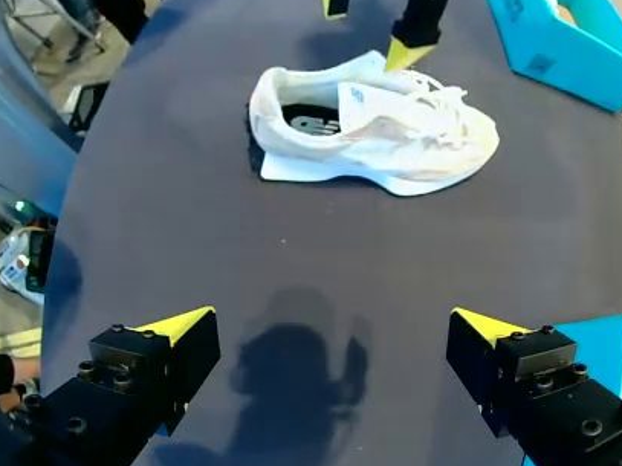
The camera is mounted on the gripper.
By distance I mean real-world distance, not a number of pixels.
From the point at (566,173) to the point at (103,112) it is 0.71 metres.
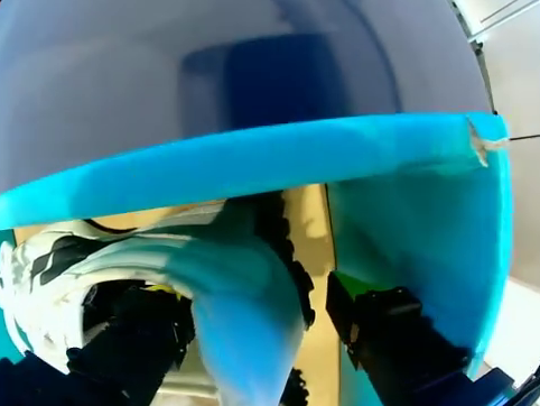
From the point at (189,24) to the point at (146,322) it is 0.21 metres.
